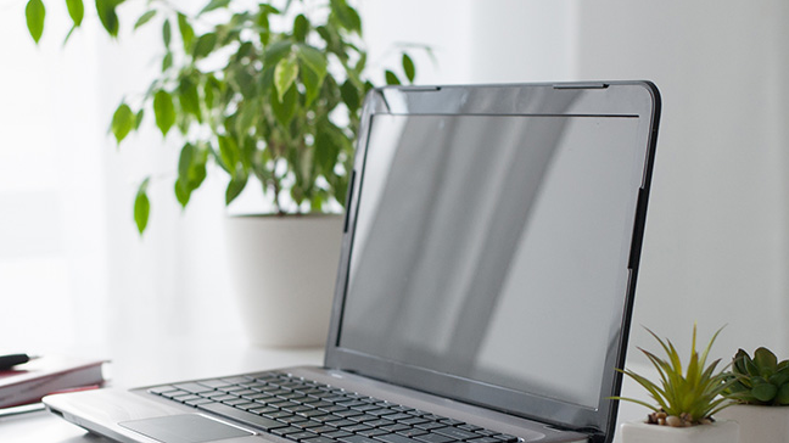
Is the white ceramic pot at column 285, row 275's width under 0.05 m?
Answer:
no
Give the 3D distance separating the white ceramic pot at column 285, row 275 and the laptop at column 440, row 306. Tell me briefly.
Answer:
Approximately 0.37 m.
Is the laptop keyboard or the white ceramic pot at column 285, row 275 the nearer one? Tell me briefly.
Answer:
That would be the laptop keyboard.
